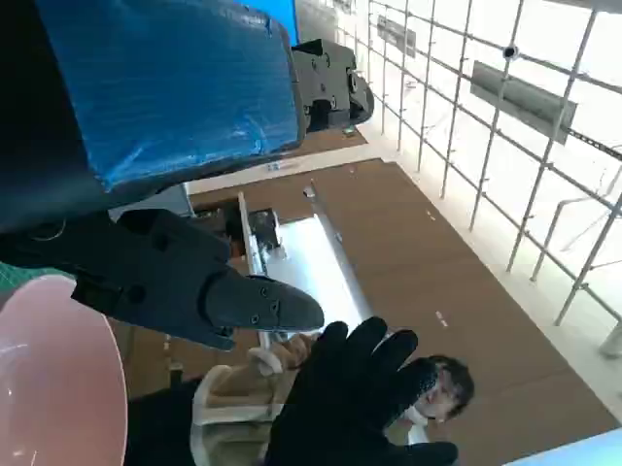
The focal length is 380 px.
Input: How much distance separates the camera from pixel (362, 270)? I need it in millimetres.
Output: Around 2719 millimetres.
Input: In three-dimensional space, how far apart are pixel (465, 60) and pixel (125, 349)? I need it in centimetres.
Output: 345.9 centimetres
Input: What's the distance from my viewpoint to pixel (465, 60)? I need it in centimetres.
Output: Maybe 328.6 centimetres.
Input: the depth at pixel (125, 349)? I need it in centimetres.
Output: Around 231.2 centimetres.
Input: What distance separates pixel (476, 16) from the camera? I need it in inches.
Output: 120.8 inches.
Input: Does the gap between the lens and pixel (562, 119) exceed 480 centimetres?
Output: no
